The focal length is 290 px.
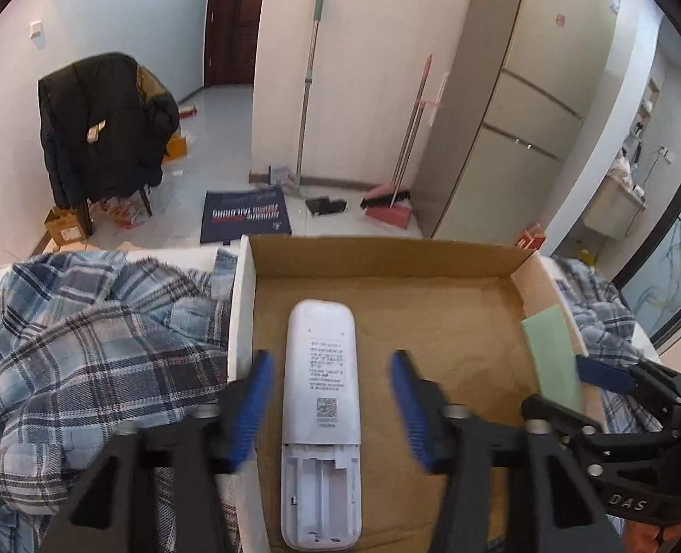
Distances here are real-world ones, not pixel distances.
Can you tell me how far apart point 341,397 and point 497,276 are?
0.605 feet

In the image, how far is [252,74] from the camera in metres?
2.974

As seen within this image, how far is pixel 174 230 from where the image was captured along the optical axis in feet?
3.966

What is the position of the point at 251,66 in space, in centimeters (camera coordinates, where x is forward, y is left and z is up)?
(288.7, 115.1, 278.7)

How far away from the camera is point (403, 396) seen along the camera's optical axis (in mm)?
101

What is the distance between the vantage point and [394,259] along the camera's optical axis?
196 mm

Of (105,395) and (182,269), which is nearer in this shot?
(105,395)

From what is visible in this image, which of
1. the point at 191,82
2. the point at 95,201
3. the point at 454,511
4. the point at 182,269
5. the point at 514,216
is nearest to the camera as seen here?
the point at 454,511

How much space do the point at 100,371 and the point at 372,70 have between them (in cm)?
145.4

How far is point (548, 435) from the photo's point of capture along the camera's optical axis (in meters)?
0.060

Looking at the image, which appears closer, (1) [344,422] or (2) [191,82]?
(1) [344,422]

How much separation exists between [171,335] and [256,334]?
2.04 inches

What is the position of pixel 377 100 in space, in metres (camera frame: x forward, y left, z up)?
(1.212, -0.190, 0.873)

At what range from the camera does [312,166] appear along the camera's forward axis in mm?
1496

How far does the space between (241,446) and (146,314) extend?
11.0 cm

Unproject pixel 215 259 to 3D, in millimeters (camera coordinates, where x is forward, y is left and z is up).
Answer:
(202, 95, 13)

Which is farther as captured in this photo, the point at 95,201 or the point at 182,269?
the point at 95,201

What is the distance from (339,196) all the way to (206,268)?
1452mm

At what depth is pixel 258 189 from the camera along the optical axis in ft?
4.874

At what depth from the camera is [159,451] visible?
0.180ft

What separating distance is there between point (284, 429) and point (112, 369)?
0.333 feet

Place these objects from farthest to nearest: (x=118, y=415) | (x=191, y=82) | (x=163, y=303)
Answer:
(x=191, y=82)
(x=163, y=303)
(x=118, y=415)

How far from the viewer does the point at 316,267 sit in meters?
0.189
